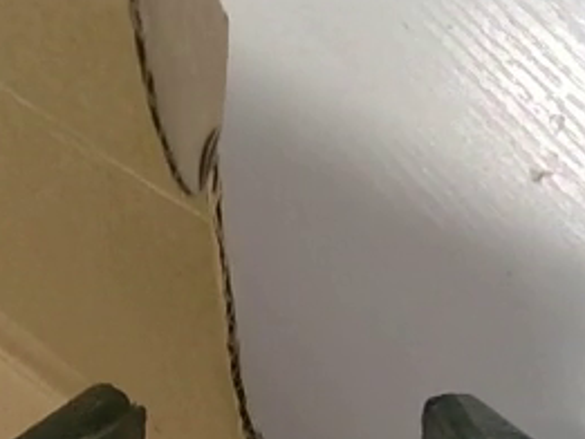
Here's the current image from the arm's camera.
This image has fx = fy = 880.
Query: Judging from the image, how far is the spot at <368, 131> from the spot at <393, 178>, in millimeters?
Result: 15
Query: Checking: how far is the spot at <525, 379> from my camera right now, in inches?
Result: 8
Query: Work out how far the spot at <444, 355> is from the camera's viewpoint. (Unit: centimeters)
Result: 21
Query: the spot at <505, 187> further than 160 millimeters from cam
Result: yes
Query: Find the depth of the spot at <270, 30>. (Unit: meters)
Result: 0.25
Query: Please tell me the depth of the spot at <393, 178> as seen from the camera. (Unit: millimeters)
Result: 222
